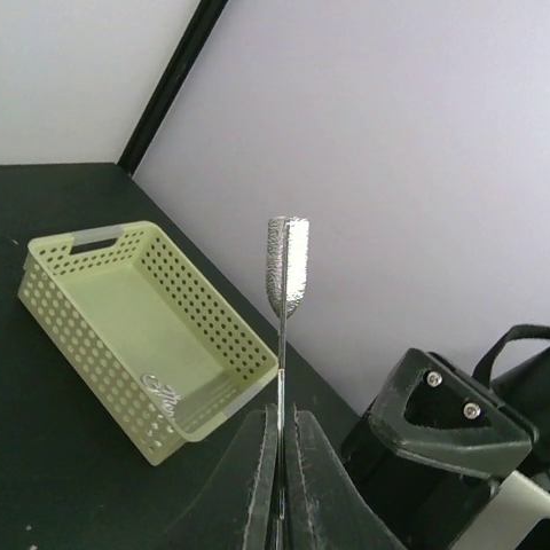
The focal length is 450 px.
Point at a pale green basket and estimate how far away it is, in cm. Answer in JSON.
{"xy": [156, 343], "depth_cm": 62.4}
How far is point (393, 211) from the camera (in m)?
0.735
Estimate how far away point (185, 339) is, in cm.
66.1
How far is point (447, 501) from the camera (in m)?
0.206
